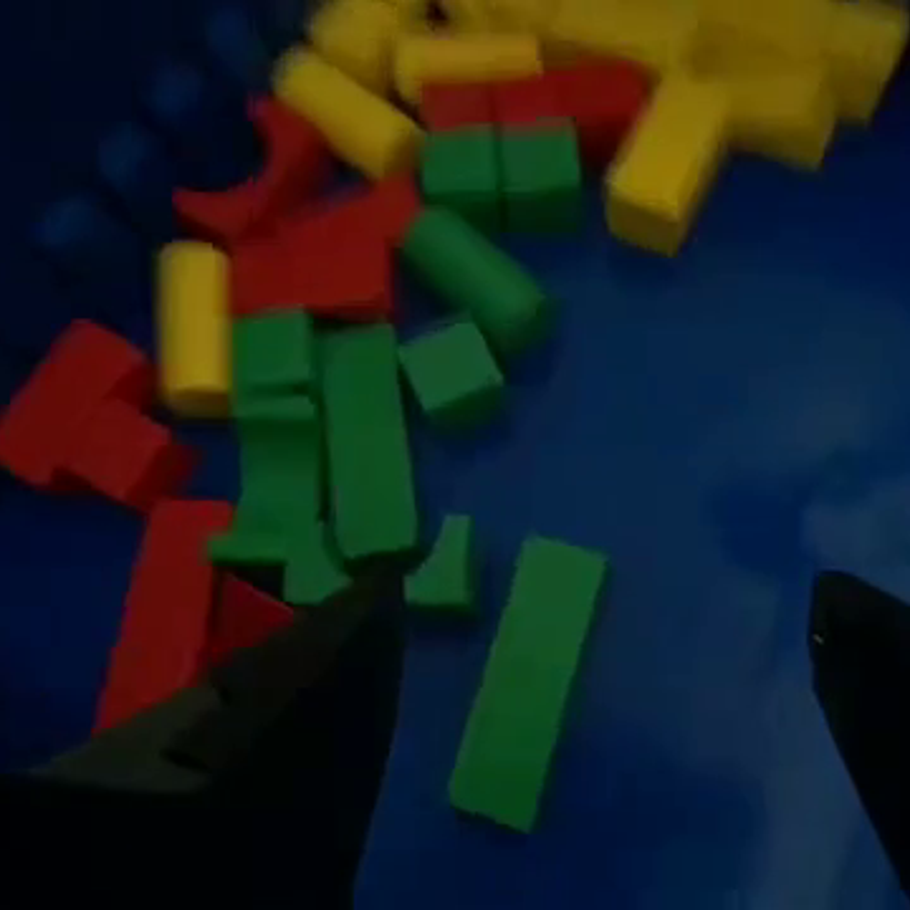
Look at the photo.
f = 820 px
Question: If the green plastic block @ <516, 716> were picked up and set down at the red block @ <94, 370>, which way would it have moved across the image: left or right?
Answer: left

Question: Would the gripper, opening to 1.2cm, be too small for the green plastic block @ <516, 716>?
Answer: yes

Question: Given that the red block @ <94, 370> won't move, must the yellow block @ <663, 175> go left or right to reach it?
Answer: left

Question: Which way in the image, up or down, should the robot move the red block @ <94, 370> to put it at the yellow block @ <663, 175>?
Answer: up

